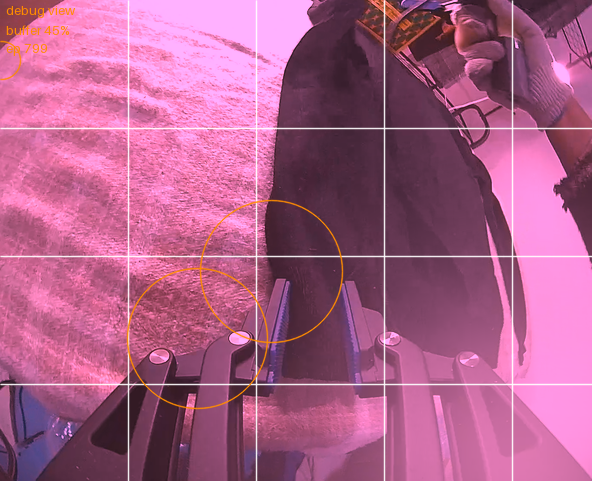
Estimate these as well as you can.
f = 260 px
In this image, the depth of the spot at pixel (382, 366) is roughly 7.3 cm.
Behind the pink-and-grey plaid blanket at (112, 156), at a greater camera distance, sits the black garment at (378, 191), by 9.0 cm.
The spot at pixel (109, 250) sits 10.8 cm from the camera.
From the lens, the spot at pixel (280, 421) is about 12.1 cm away.
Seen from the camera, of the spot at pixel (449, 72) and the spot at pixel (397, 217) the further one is the spot at pixel (449, 72).
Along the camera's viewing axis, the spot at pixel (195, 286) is 12.6 cm out.
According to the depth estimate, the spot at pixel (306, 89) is 21.4 cm from the camera.
